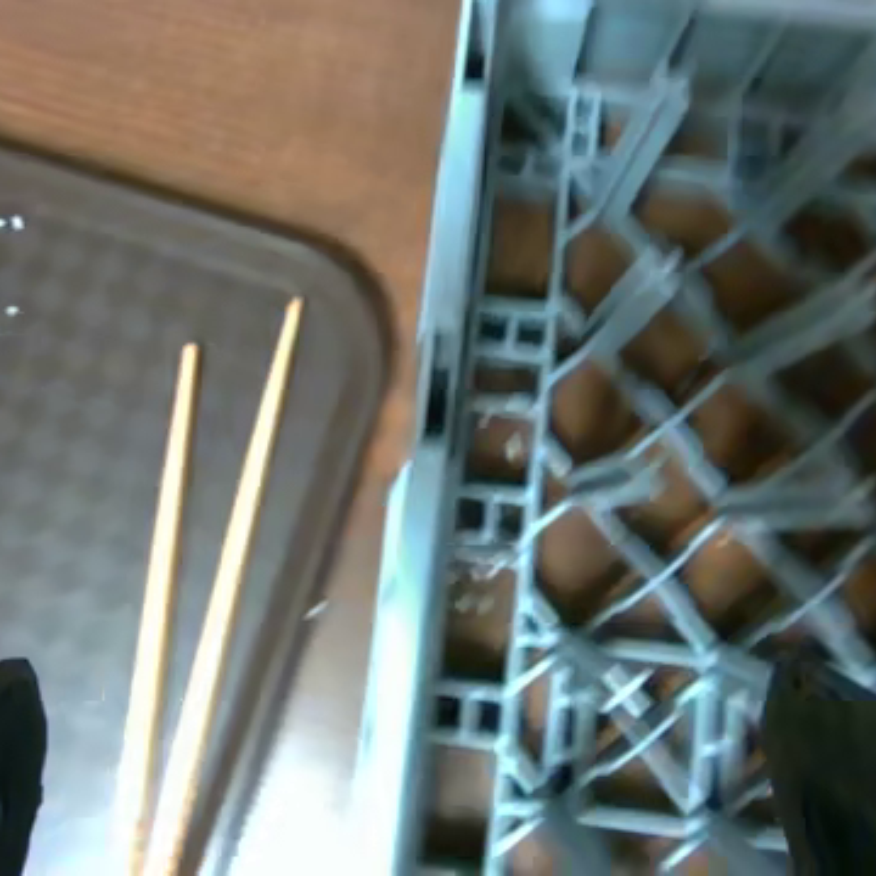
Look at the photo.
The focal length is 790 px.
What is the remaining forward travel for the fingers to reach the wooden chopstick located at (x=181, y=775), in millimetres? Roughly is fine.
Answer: 127 mm.
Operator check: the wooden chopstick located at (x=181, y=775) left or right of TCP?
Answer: Left.
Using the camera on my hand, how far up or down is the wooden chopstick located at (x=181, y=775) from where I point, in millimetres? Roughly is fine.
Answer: Down: 150 mm.
